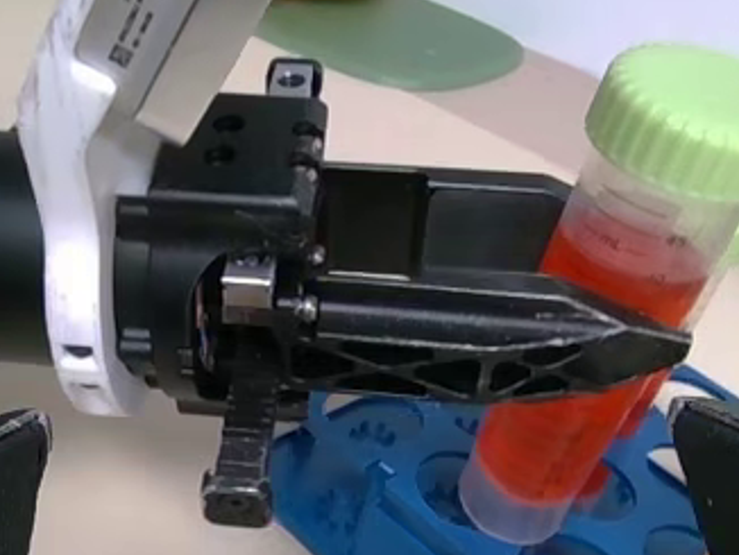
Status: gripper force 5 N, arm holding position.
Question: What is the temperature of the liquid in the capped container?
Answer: Can't tell from the photo

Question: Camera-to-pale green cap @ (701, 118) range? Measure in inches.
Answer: 6.0

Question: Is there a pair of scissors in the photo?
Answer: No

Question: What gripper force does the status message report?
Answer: The reported gripper force is 5 N.

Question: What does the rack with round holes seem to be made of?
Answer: Plastic

